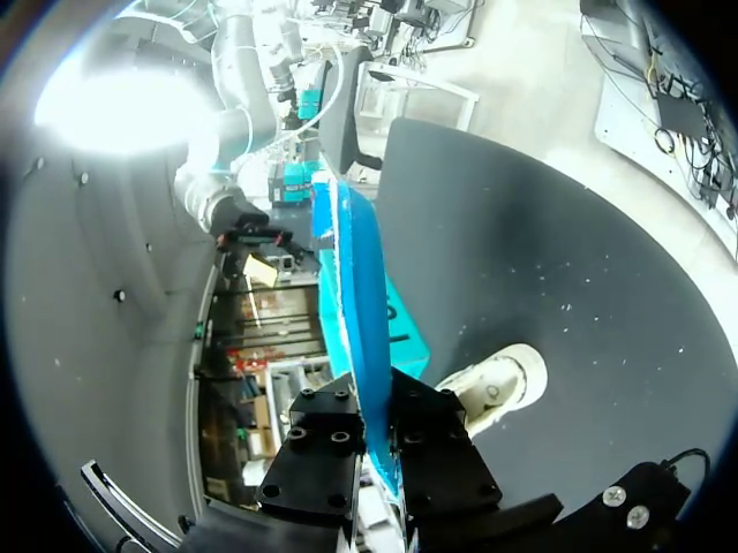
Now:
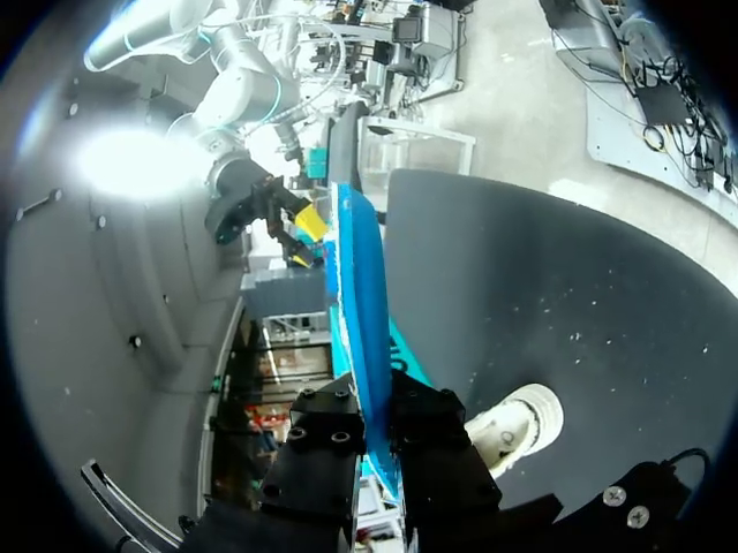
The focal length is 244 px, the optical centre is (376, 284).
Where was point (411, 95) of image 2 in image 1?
[415, 44]
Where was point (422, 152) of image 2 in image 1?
[420, 101]
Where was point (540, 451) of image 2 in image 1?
[524, 407]
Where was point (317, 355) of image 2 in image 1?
[298, 297]
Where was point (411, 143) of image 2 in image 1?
[409, 91]
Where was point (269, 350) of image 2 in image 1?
[250, 293]
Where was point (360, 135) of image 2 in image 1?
[359, 80]
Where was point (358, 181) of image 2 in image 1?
[353, 125]
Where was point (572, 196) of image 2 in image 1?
[574, 173]
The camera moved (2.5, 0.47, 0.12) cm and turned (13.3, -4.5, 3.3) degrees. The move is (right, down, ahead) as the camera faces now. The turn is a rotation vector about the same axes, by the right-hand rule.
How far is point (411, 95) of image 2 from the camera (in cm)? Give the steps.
Same point in image 1: (415, 44)
Lens distortion: too large to triangulate
Depth by eye ~ 166.4 cm
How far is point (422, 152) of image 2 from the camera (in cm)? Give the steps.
Same point in image 1: (420, 101)
Lens distortion: too large to triangulate
Depth by eye ~ 175.3 cm
